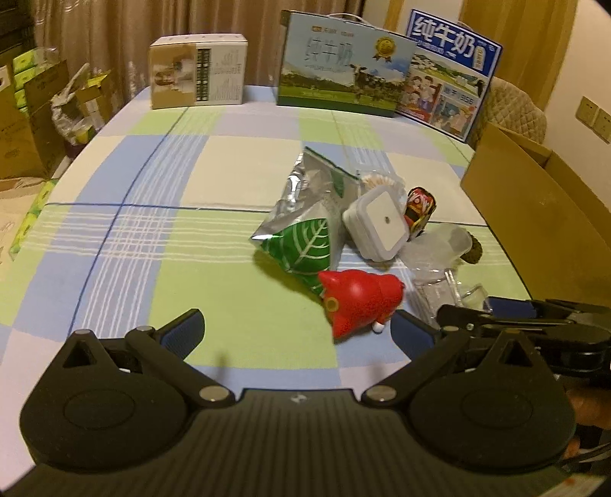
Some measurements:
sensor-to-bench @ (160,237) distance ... 26.1cm
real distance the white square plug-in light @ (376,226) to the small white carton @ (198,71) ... 43.0cm
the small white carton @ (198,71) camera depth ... 43.3cm
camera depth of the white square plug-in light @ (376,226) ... 26.1cm
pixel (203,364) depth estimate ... 18.5cm
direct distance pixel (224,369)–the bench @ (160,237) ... 14.7cm
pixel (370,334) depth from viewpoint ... 22.4cm
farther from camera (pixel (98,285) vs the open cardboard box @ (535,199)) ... the open cardboard box @ (535,199)
